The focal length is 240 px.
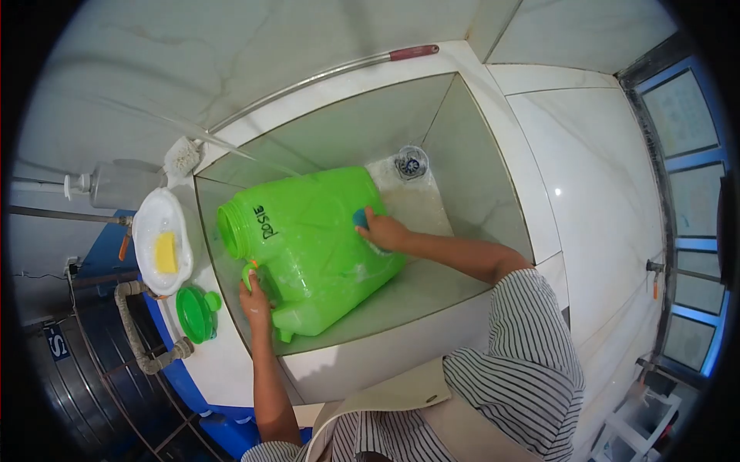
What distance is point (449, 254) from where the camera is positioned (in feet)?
1.239

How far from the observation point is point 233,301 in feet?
1.325

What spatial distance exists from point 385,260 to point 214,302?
1.306ft

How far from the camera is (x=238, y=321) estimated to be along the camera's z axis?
1.304 ft

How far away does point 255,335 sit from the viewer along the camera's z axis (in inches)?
13.78

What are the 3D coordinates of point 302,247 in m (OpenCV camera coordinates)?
(-0.134, 0.033, 0.433)

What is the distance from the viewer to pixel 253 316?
1.201ft

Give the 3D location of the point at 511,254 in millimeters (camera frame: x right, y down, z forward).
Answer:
(200, 34, 303)

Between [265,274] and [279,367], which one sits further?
[265,274]

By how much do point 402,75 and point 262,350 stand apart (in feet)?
1.785

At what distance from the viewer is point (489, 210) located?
488 mm

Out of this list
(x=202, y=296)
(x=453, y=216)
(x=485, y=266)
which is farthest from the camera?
(x=453, y=216)

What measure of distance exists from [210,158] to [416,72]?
436 millimetres

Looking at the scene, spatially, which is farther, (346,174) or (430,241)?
(346,174)

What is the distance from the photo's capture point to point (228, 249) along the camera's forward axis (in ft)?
1.450

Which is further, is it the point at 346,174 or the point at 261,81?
the point at 346,174

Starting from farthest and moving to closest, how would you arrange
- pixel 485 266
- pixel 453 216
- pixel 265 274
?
1. pixel 453 216
2. pixel 265 274
3. pixel 485 266

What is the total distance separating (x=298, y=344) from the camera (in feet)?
1.355

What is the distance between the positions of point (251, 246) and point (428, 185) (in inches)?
23.11

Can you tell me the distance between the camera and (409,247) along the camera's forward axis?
1.457ft

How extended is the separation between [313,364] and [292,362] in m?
0.042

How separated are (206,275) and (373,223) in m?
0.369

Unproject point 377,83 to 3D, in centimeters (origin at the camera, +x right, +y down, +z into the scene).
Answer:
(0.6, -26.0, 36.3)
